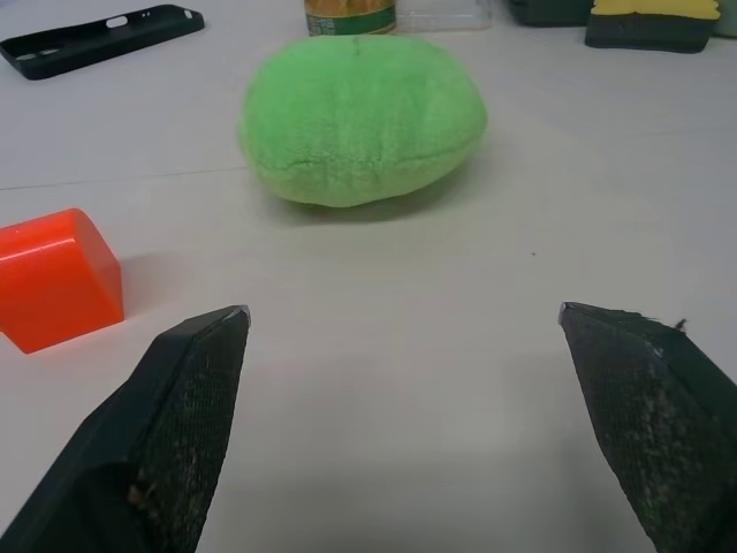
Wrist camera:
Could you tell me the width of the green plush at <361, 119>, in cm?
Answer:
6 cm.
For this image, determine the depth of the orange block at <55, 279>. (in cm)
Answer:
13 cm.
What would a ruler say the green plush at <361, 119> is, lengthwise, in cm?
Answer:
9 cm.
How far away from the viewer does the green plush at <361, 119> sit, in cm?
Answer:
15 cm.
